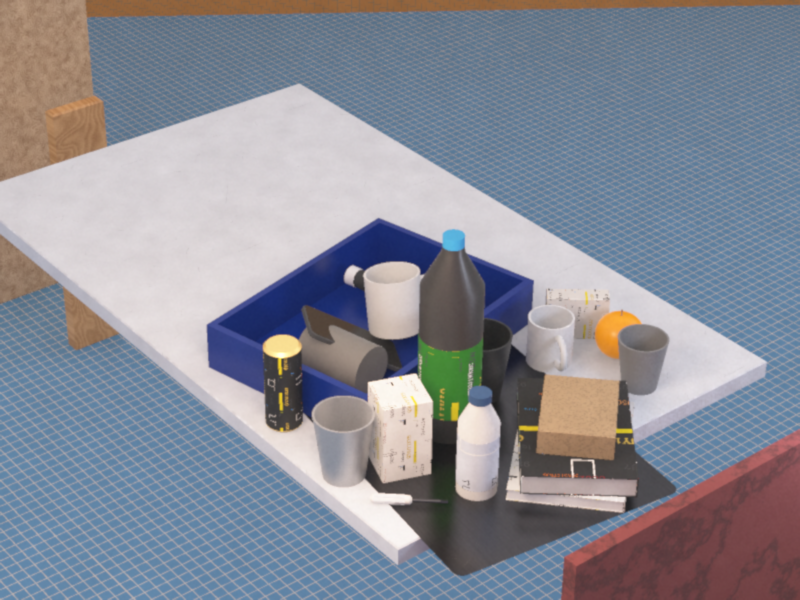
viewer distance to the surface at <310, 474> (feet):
8.3
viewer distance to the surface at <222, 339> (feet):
8.9
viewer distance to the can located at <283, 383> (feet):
8.4
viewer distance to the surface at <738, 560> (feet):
7.6
